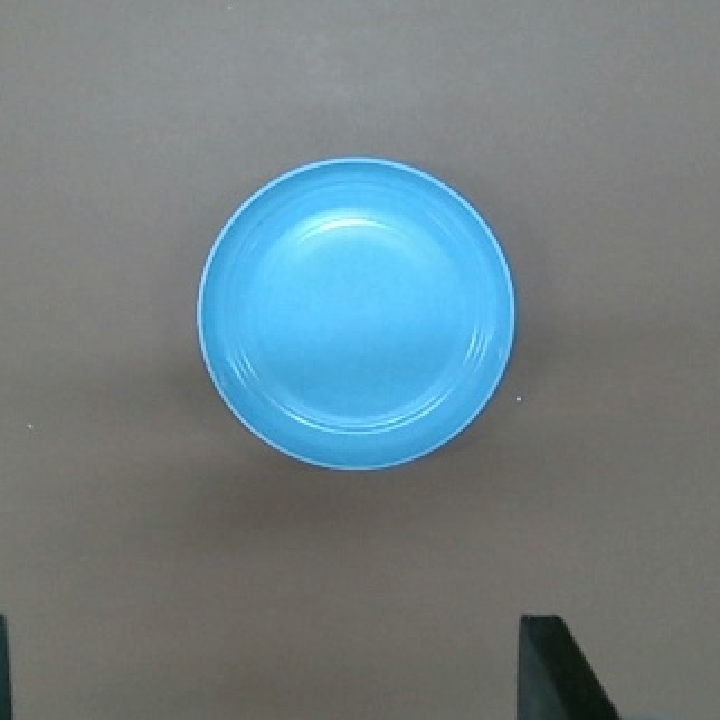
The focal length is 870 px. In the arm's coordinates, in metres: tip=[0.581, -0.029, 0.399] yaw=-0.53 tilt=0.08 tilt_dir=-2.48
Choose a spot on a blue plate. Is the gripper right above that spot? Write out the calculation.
Blue plate: pixel (356, 316)
Going straight down, the gripper lands at: (323, 300)
Error right in the image ~ 0.021 m
Error up in the image ~ -0.011 m
Image right, in the arm's axes = (cos(yaw), sin(yaw)) = (cos(-0.53), sin(-0.53)) = (0.863, -0.506)
Image up, in the arm's axes = (-sin(yaw), cos(yaw)) = (0.506, 0.863)
Move = error right * image right + error up * image up = 0.021 * (0.863, -0.506) + (-0.011) * (0.506, 0.863) = (0.013, -0.020) m
Goal = tip + move = (0.581, -0.029) + (0.013, -0.020) = (0.594, -0.049) m
Length of the move = sqrt(0.013**2 + (-0.020)**2) = 0.024 m
Lined up (within 0.02 m)? 0.024 >= 0.02, so no
